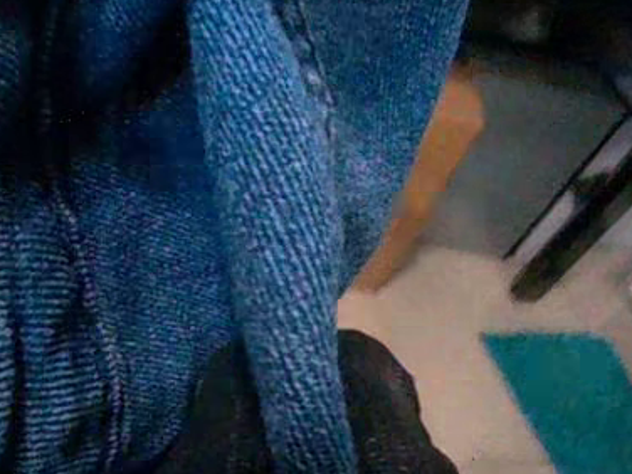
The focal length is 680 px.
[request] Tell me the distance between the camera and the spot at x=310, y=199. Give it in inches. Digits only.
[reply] 2.7
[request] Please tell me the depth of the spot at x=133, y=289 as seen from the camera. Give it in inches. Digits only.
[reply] 3.4
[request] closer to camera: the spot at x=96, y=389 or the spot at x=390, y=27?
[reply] spot at x=96, y=389
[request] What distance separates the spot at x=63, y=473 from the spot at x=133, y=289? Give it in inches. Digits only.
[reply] 1.0
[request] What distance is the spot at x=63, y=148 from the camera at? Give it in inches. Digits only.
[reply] 3.0
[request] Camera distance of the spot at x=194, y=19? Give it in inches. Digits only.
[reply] 2.7
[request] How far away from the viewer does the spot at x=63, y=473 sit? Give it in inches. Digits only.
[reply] 3.1
